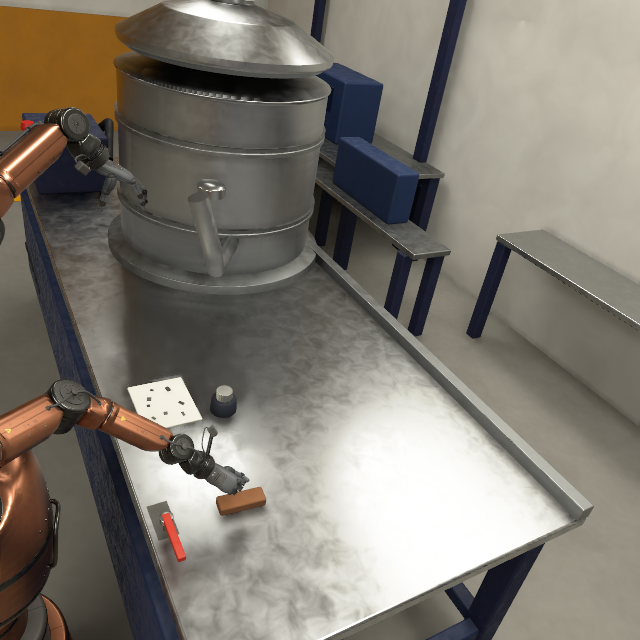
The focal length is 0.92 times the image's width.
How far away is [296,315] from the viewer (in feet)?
8.11

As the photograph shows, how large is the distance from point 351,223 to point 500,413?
1850mm

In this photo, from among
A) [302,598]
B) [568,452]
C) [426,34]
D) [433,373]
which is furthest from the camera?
[426,34]

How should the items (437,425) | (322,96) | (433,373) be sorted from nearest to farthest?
(437,425) → (433,373) → (322,96)

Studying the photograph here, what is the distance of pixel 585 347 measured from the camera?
12.778 feet

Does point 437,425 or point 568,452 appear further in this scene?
point 568,452

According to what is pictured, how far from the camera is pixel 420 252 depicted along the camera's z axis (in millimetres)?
3622

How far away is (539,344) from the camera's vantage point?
4.22 metres

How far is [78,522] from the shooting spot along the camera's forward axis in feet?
8.22

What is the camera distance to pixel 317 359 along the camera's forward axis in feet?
7.34

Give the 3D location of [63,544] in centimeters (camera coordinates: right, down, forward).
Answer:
(-104.0, 91.0, 241.0)

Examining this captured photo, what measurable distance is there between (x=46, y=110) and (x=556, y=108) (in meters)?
5.26

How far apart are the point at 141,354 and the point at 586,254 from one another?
2.92 metres

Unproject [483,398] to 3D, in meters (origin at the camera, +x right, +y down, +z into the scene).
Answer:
(1.004, 0.482, 3.649)

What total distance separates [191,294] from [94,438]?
0.74 m

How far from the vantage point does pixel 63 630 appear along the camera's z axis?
64.96 inches

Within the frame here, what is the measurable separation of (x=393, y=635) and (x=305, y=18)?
19.595ft

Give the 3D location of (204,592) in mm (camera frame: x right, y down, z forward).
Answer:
(-271, 640, 1396)

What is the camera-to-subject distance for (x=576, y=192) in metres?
3.78

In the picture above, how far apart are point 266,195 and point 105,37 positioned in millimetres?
5077

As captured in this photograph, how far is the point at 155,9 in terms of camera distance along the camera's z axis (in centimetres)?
226.3

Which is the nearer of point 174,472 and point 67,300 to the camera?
point 174,472

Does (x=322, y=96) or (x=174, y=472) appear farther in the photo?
(x=322, y=96)
